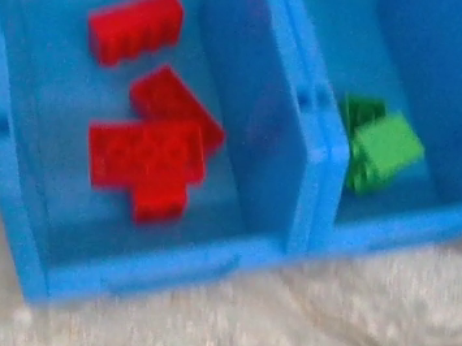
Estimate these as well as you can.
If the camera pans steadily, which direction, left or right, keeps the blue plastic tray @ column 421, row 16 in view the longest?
right
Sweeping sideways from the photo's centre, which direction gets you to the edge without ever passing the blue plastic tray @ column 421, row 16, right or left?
left
